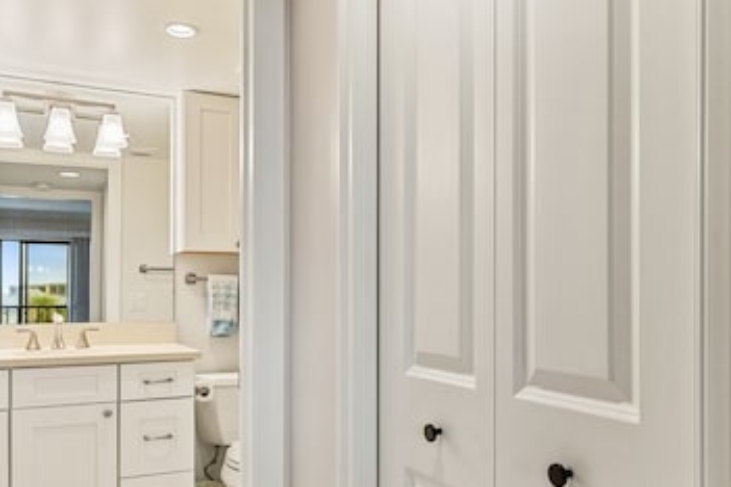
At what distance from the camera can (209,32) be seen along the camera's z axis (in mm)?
2516

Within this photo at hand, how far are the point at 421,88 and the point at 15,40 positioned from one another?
1927 mm

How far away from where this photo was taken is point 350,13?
1358mm

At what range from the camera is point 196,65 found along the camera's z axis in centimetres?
287

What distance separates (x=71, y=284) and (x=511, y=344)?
2.64m

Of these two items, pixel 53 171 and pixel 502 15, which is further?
pixel 53 171

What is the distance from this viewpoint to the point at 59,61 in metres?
2.75

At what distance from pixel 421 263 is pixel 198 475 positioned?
2.50m

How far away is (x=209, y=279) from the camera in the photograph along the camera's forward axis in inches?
134

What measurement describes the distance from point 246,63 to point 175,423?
1.70 metres

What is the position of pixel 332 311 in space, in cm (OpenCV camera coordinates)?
(-7, 15, 144)

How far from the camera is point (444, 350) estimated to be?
1144mm

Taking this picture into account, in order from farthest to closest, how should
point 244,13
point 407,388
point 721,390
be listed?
point 244,13
point 407,388
point 721,390

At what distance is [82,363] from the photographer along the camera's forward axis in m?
2.62

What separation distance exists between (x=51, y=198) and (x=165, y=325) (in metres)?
0.78

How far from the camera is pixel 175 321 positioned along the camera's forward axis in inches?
131

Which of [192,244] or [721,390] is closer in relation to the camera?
[721,390]

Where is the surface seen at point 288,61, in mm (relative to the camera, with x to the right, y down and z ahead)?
(-187, -438, 1675)

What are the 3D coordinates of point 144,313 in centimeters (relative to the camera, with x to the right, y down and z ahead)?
(-107, 34, 326)

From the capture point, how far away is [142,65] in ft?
9.31

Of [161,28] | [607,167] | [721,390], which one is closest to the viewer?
[721,390]

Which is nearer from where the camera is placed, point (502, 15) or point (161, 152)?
point (502, 15)

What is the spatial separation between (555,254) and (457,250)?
0.23 meters
